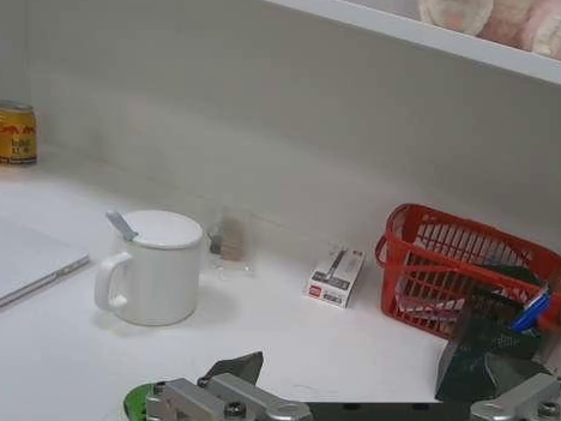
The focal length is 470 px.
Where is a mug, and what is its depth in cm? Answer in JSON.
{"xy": [157, 268], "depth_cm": 46.0}
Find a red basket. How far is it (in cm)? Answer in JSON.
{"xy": [477, 278], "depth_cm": 55.1}
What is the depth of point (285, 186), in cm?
77.8
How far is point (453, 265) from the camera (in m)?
0.550
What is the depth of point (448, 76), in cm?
65.3
